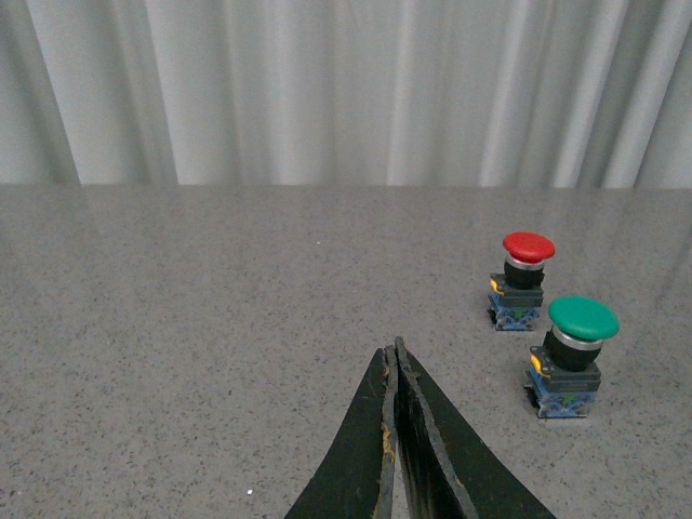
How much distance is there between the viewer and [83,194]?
630 millimetres

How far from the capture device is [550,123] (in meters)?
0.626

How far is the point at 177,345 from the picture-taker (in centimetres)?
33.7

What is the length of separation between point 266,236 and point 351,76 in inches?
10.12

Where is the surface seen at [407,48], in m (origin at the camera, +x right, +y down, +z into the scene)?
(0.080, -0.284, 0.560)

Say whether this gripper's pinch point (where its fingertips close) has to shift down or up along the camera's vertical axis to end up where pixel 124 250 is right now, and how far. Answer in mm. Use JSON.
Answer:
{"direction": "up", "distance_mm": 39}

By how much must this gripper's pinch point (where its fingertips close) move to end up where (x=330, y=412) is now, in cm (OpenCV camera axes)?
(-1.9, 7.4, 18.0)

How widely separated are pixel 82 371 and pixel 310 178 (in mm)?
420

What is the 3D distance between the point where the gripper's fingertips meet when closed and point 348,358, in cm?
23.0

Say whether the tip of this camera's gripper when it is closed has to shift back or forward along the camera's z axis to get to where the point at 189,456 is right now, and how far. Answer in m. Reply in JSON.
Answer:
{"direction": "forward", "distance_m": 0.150}

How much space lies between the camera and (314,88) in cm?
58.8

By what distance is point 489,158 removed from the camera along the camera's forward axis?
638 millimetres

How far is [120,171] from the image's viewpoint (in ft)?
2.117

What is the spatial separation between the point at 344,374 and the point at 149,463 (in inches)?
5.28

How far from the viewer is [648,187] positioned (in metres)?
0.665

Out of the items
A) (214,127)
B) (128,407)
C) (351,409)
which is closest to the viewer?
(351,409)

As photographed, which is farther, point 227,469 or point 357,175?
point 357,175

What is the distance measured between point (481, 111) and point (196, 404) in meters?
0.537

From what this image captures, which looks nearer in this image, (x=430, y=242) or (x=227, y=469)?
(x=227, y=469)

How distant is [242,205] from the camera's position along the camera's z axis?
589 mm

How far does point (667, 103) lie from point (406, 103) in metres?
0.368

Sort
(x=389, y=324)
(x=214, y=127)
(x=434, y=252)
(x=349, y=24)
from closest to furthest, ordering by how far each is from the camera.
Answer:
(x=389, y=324) → (x=434, y=252) → (x=349, y=24) → (x=214, y=127)

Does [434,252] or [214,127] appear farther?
[214,127]

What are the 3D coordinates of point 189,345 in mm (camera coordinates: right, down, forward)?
(-123, 63, 339)

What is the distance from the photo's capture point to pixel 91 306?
38.4cm

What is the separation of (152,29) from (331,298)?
16.75 inches

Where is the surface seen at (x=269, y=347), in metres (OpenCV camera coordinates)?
(-0.059, 0.064, 0.337)
